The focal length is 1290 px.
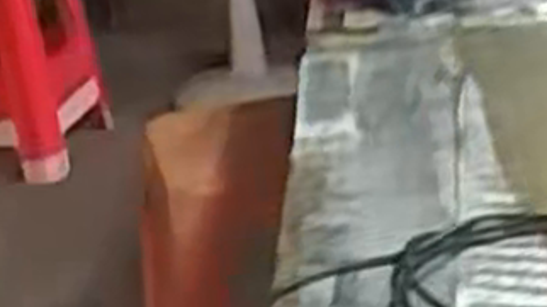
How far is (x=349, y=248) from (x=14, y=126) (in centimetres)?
196.9

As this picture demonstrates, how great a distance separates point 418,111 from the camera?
1.003m

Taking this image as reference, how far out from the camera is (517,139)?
0.923m

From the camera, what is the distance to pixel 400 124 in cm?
97.7

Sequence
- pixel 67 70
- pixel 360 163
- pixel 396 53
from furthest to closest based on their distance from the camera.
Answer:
pixel 67 70 > pixel 396 53 > pixel 360 163

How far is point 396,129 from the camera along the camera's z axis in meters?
0.969

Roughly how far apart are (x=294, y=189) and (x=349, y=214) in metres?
0.050

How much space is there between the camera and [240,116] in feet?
4.973

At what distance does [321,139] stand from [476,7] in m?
0.377

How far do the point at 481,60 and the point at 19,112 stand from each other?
172.6 centimetres

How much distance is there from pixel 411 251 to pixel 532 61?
39.8 cm

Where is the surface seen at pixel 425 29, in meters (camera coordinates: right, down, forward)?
(0.143, -0.116, 1.208)

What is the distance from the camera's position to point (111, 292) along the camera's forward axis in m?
2.075

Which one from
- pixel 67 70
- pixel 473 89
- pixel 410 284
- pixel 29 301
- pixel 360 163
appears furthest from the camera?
pixel 67 70

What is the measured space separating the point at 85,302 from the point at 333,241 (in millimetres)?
1339

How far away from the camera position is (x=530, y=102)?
1.011m

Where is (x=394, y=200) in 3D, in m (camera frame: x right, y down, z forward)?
(0.081, 0.032, 0.860)

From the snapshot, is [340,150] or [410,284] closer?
[410,284]

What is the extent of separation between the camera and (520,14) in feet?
4.091

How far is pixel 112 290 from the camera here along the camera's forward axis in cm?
208.4

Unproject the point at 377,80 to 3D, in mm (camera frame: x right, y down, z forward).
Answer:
(90, -63, 1106)

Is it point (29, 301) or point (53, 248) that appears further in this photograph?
point (53, 248)

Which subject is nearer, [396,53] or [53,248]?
[396,53]
